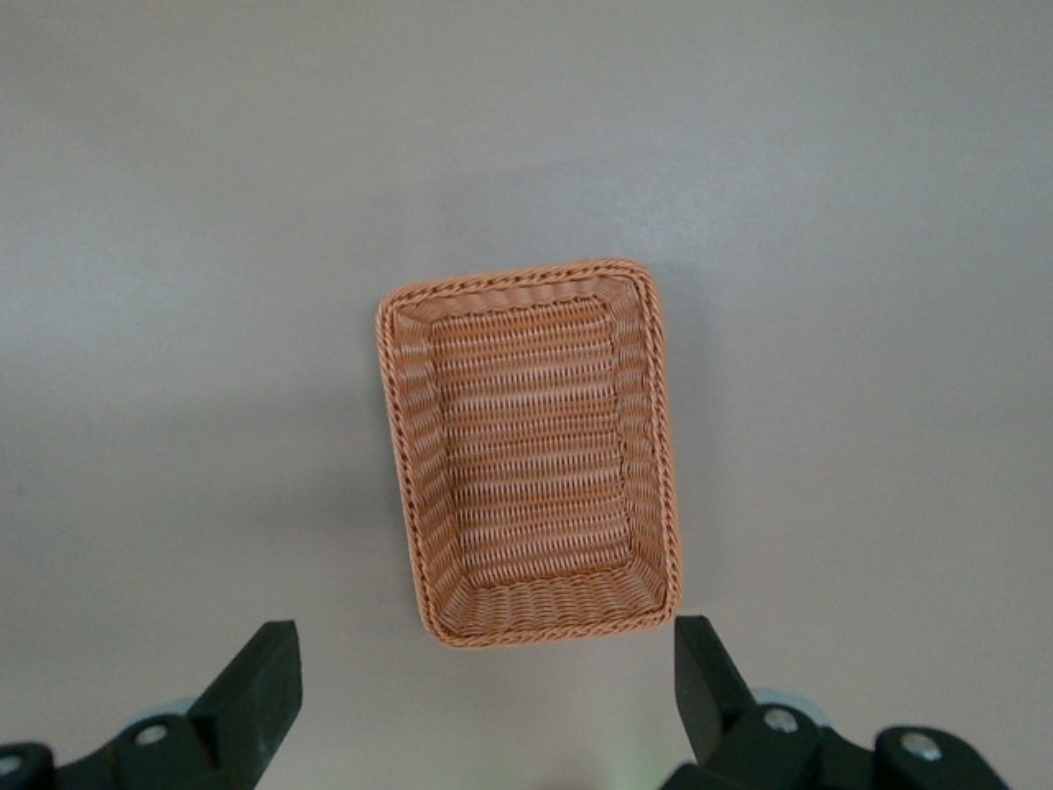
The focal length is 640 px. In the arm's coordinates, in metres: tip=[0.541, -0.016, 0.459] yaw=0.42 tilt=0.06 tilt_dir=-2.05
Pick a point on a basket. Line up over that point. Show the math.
Basket: pixel (524, 377)
Spot straight below the gripper: (537, 388)
Error right in the picture ≈ -0.013 m
Error up in the picture ≈ 0.010 m
Picture right, in the arm's axes = (cos(yaw), sin(yaw)) = (cos(0.42), sin(0.42)) = (0.913, 0.408)
Picture up, in the arm's axes = (-sin(yaw), cos(yaw)) = (-0.408, 0.913)
Move = error right · picture right + error up · picture up = -0.013 · (0.913, 0.408) + 0.010 · (-0.408, 0.913) = (-0.016, 0.004) m
Goal = tip + move = (0.541, -0.016) + (-0.016, 0.004) = (0.525, -0.012) m
Distance to move = √((-0.016)² + 0.004²) = 0.016 m
Lined up to begin with (within 0.02 m)? 0.016 < 0.02, so yes
